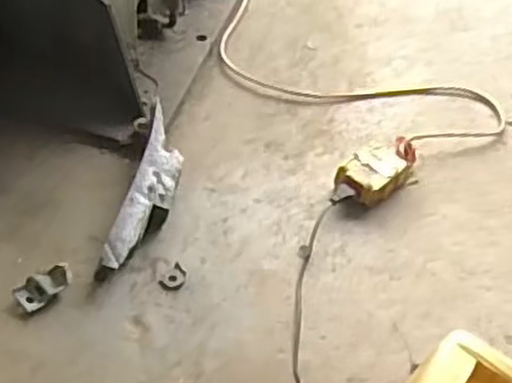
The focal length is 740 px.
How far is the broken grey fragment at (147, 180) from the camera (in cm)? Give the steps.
Endpoints: (160, 100), (97, 281)
Real size ≈ 25.7 cm
Apparent size = √((160 − 97)² + (281 − 100)²) = 192 px
Depth = focal length × real size ÷ apparent size = 740 × 25.7 ÷ 192 = 99.1 cm
